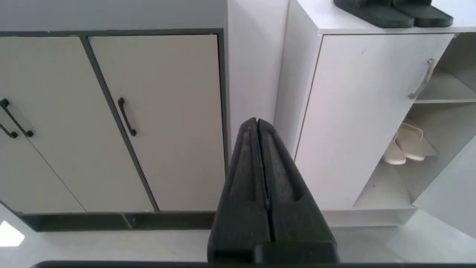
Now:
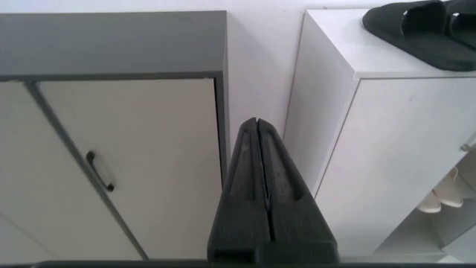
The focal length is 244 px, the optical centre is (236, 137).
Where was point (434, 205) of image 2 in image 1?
[400, 158]
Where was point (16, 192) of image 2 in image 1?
[59, 136]
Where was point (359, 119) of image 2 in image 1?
[326, 70]
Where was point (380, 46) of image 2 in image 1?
[342, 15]
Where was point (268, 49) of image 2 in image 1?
[260, 27]
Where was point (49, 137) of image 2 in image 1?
[91, 84]
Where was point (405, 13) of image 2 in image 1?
out of view
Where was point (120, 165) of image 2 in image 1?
[142, 111]
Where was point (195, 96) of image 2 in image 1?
[202, 49]
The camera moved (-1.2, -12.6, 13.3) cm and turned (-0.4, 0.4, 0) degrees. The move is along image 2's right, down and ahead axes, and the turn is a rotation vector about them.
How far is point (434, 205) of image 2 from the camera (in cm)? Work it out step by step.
In image 1: (400, 158)
Lens distortion: small
Corrected for the turn = (400, 158) rotated by (0.4, -0.4, 0) degrees = (397, 156)
Parallax in y = 156 − 205 = -49 px
Pixels from centre = 156 − 137 = 19 px
Depth = (focal length × move down − pixels from centre × move ahead) / parallax = (244 × (-12.6) − 19 × 13.3) / (-49) = (-3074.4 − 252.7) / (-49) = -3327.1 / (-49) = 67.9 cm
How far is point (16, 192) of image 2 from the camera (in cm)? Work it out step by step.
In image 1: (59, 136)
Lens distortion: small
Corrected for the turn = (59, 136) rotated by (0.4, -0.4, 0) degrees = (56, 134)
Parallax in y = 134 − 192 = -58 px
Pixels from centre = 134 − 137 = -3 px
Depth = (focal length × move down − pixels from centre × move ahead) / parallax = (244 × (-12.6) − (-3) × 13.3) / (-58) = (-3074.4 − (-39.9)) / (-58) = -3034.5 / (-58) = 52.3 cm
